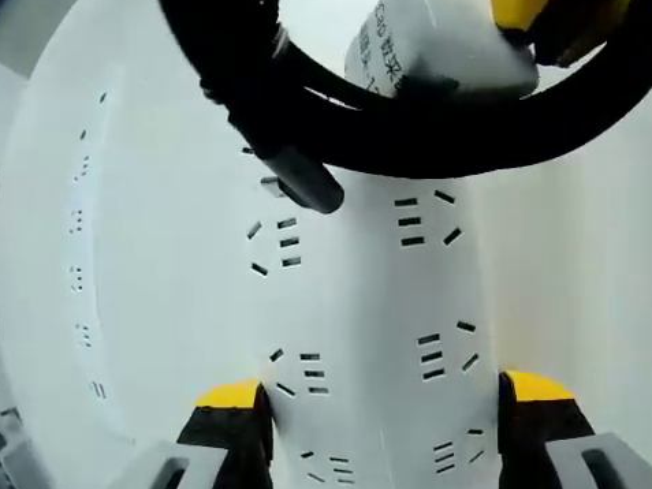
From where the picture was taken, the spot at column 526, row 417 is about 6.0cm away.
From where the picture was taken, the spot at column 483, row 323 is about 8.8cm away.
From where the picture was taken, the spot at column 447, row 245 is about 9.0cm away.
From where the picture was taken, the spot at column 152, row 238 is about 14.7cm away.
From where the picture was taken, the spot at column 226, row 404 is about 8.5cm away.
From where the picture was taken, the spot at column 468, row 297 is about 8.9cm away.
